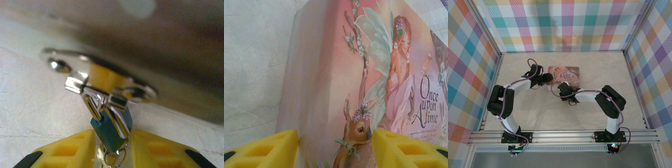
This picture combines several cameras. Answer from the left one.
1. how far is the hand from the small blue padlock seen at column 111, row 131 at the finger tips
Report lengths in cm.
1.0 cm
